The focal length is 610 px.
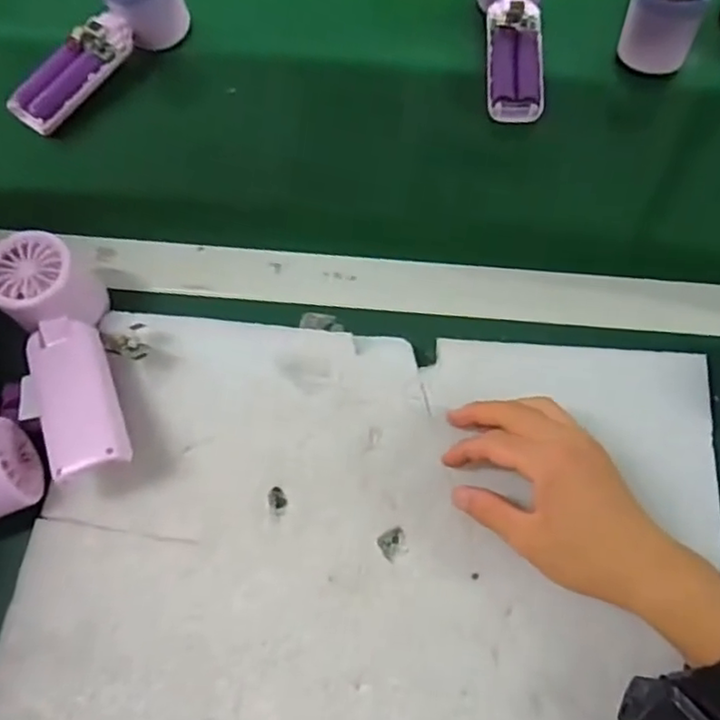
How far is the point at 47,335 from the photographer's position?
0.399 meters

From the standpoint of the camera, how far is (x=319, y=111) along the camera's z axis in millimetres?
612

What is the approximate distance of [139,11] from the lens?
52.8cm

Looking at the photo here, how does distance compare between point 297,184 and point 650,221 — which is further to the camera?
point 297,184

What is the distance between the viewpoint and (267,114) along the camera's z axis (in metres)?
0.604

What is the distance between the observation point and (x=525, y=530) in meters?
0.316

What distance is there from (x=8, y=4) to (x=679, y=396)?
1174 mm

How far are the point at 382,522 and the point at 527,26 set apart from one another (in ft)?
1.344

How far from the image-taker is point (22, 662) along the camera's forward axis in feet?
1.124

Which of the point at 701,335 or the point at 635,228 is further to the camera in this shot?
the point at 635,228

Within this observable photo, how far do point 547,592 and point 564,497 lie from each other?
0.071 metres

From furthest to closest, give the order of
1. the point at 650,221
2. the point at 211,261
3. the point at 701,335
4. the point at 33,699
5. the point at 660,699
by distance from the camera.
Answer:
the point at 650,221, the point at 211,261, the point at 701,335, the point at 33,699, the point at 660,699

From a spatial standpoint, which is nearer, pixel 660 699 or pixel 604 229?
pixel 660 699

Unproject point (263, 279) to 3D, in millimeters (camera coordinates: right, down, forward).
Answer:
(-67, -56, 452)

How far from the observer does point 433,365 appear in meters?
0.404

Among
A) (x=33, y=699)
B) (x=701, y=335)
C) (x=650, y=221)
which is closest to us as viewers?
(x=33, y=699)

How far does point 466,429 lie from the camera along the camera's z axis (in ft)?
1.223

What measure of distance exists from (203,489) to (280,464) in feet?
0.157

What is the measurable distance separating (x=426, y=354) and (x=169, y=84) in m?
0.350

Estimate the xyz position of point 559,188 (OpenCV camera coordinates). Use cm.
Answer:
(19.4, -16.4, 58.7)

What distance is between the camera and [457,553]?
352 millimetres

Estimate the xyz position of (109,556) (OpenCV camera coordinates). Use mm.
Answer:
(-143, 114, 361)

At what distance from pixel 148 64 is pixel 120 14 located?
0.129 feet
